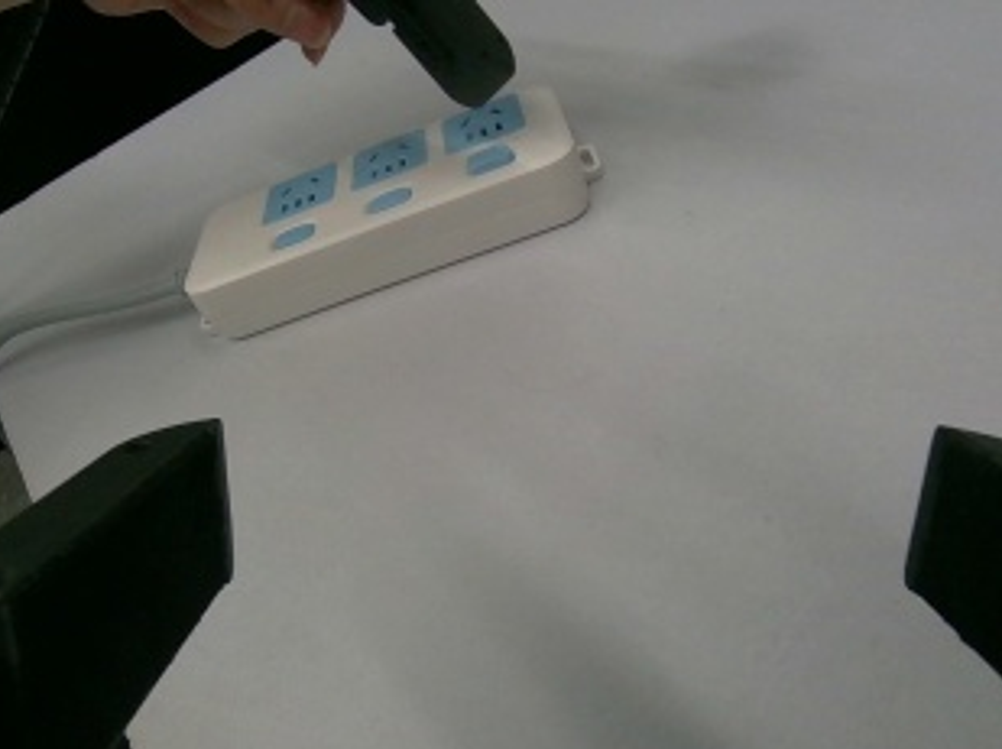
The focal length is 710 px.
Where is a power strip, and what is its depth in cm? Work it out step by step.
Position in the image: (475, 183)
Edges: (186, 290), (574, 143)
Size in the image = √((574 - 186)² + (290 - 143)²) = 415 px
True size ≈ 16.2 cm
Depth = focal length · true size / size in the image = 710 · 16.2 / 415 = 27.7 cm
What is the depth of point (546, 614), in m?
0.17
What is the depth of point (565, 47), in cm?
38.1
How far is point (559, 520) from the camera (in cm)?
18.9
